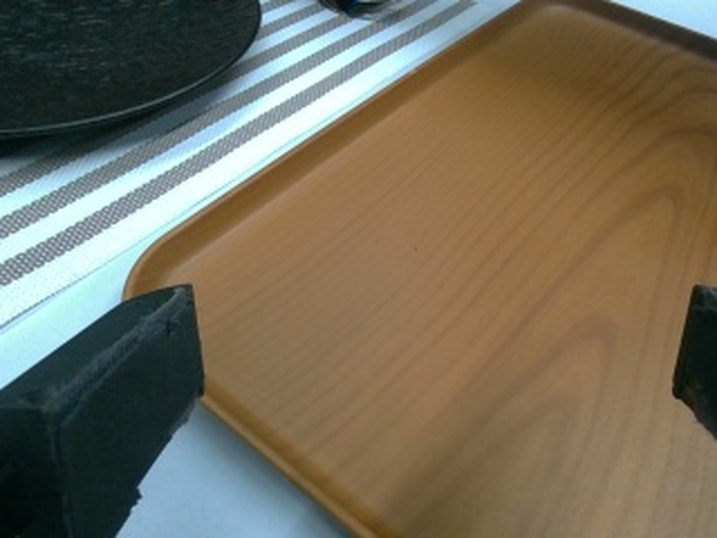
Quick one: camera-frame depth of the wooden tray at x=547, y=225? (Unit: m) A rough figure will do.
approximately 0.21 m
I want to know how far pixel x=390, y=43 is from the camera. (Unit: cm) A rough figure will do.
approximately 31 cm
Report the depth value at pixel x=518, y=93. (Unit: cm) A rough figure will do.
approximately 27 cm
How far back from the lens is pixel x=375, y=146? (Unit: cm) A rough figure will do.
approximately 23 cm
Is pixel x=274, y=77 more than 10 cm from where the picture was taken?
yes
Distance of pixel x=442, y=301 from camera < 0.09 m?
no
